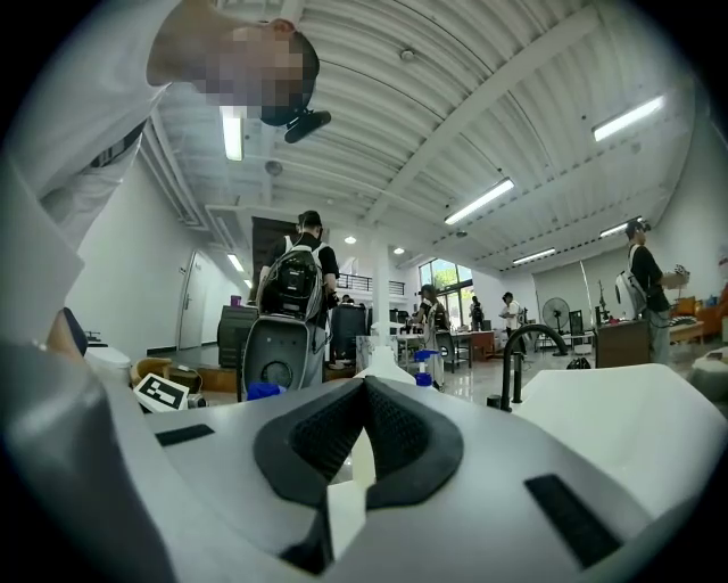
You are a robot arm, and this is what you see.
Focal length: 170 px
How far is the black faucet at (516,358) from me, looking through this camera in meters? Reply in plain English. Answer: The black faucet at (516,358) sits about 0.47 meters away.
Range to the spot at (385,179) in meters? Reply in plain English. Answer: Maybe 2.12 meters.
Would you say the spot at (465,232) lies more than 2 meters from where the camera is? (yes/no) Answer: Yes.
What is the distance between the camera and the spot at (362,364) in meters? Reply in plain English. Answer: 2.25 meters or so.
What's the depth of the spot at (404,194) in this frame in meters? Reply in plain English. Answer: That's 2.37 meters.
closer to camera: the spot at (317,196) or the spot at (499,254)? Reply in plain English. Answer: The spot at (317,196) is nearer.
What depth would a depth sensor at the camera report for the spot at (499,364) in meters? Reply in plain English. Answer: Approximately 3.01 meters.
